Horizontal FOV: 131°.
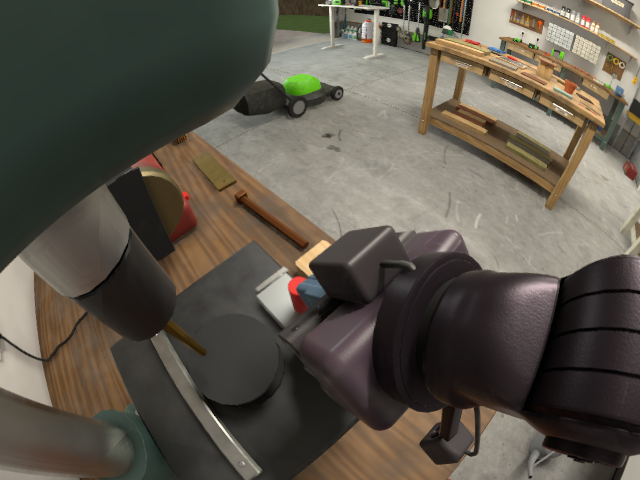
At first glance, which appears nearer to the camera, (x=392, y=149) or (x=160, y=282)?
(x=160, y=282)

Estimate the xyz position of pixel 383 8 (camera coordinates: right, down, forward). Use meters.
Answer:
(1.073, -3.913, 3.532)

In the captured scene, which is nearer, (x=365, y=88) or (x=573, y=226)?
(x=573, y=226)

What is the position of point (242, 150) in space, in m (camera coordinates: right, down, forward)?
(-0.689, -0.796, 2.347)

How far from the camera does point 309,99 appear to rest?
2684 millimetres

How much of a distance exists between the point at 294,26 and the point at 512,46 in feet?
22.523

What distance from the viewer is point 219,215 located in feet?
1.914

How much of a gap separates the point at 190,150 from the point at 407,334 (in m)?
0.858

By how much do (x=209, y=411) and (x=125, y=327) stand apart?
14.7cm

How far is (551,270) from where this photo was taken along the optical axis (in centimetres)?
143.8

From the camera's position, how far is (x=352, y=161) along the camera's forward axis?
216.3cm

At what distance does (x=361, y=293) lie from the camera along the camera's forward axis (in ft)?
0.362

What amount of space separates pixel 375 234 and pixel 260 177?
2079 mm

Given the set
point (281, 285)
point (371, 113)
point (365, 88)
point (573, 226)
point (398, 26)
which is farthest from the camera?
point (398, 26)

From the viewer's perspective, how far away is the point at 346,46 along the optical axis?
4.816 metres

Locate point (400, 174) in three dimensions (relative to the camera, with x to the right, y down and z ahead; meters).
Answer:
(0.615, -0.500, 2.047)

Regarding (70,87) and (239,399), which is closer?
(70,87)

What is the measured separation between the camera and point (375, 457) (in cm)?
29.4

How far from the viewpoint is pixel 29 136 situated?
0.73 inches

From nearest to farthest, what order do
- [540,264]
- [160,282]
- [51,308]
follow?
[160,282]
[51,308]
[540,264]

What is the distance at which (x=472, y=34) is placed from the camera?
361.1cm

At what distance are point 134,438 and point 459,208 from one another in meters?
2.043

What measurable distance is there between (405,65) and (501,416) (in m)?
4.835
